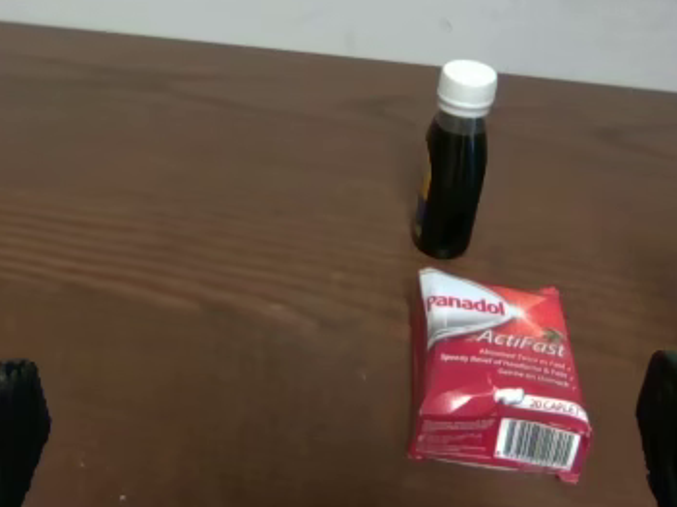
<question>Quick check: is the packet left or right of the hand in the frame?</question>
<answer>Right</answer>
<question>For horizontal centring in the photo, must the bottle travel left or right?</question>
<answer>Left</answer>
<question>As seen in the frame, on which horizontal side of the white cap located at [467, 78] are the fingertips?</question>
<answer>Left</answer>
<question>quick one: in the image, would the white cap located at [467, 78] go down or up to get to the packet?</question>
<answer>Down</answer>
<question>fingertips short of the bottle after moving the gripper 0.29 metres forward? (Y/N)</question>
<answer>N</answer>
